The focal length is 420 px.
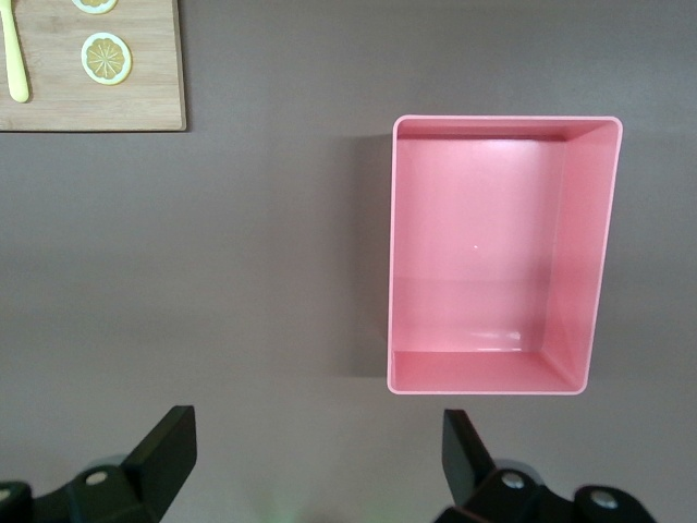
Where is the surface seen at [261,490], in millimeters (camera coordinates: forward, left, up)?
(659, 141, -358)

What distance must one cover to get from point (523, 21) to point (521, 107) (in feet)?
0.328

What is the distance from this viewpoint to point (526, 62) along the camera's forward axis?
20.43 inches

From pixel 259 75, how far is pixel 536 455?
0.672 metres

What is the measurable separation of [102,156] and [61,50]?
128mm

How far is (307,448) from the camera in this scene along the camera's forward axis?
0.641m

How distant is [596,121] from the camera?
443 millimetres

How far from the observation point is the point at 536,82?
524 millimetres

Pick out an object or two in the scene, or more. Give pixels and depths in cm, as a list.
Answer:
- bin [588,229]: 50.0 cm

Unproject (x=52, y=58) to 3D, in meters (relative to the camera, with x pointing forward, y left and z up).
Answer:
(0.511, 0.365, 0.251)

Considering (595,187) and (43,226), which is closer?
(595,187)

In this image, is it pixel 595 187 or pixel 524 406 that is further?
pixel 524 406

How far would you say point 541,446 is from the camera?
0.635m

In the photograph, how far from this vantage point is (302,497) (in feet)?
2.169

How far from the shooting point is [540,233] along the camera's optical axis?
566mm

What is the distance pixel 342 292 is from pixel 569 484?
0.469 meters

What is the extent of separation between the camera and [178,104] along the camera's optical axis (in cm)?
52.3

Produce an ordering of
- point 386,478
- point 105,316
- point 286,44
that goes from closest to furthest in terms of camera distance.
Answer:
1. point 286,44
2. point 105,316
3. point 386,478
